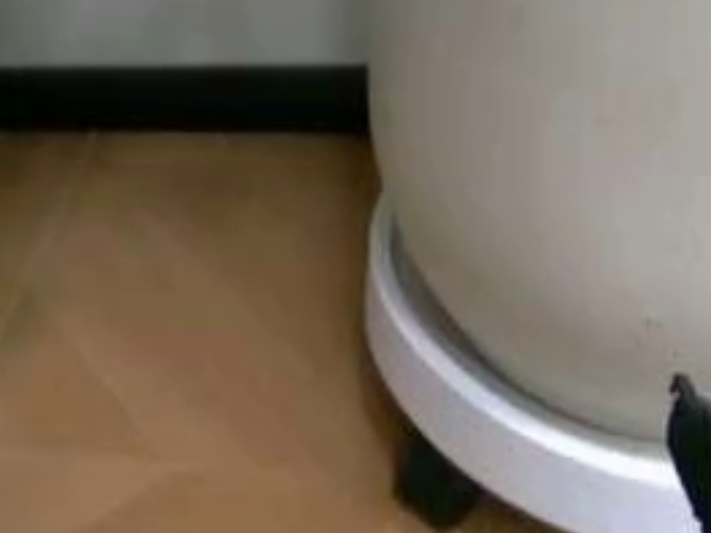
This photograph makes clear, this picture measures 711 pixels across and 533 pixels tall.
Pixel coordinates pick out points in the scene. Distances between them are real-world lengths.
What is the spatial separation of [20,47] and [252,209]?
345 mm

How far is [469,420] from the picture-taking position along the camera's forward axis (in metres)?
0.580

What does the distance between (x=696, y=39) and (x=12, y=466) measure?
1.706ft

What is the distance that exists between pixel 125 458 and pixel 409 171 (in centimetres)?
28.1

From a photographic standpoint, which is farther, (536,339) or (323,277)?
(323,277)

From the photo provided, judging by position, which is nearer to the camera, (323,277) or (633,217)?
(633,217)

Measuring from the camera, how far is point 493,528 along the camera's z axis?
0.643m

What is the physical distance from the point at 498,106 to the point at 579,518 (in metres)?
0.195

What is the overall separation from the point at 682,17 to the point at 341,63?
2.027 feet

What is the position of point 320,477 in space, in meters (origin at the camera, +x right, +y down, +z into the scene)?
(-0.028, 0.121, 0.671)

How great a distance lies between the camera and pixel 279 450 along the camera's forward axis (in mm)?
688

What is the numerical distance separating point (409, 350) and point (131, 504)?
0.741 feet

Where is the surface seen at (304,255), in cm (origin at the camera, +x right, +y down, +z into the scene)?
(-5.3, -0.7, 87.3)

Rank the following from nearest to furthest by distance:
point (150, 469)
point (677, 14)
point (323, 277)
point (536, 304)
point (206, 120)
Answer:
1. point (677, 14)
2. point (536, 304)
3. point (150, 469)
4. point (323, 277)
5. point (206, 120)

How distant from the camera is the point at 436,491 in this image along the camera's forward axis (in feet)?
2.073

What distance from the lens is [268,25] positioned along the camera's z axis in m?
1.007

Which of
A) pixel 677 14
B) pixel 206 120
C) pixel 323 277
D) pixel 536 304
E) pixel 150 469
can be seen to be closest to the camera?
pixel 677 14

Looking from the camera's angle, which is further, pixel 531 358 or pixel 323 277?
pixel 323 277

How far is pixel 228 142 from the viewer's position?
1.028 m

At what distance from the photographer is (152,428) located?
2.297 ft

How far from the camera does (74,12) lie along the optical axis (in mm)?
1006

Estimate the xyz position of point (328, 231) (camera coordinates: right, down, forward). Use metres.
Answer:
(-0.030, -0.025, 0.898)

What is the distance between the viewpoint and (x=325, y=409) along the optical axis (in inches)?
28.44
